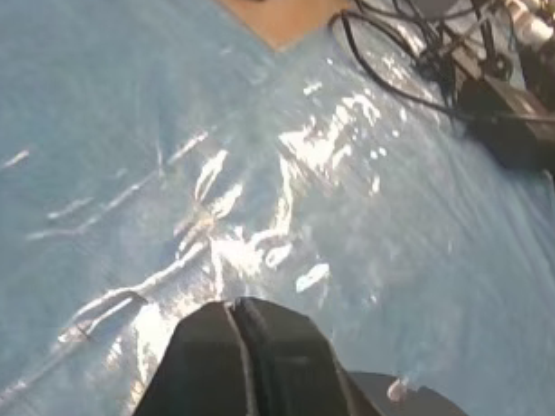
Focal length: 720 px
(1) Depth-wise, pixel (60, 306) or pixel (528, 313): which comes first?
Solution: pixel (60, 306)
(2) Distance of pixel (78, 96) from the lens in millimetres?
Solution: 341 millimetres
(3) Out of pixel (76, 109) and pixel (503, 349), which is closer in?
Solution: pixel (76, 109)
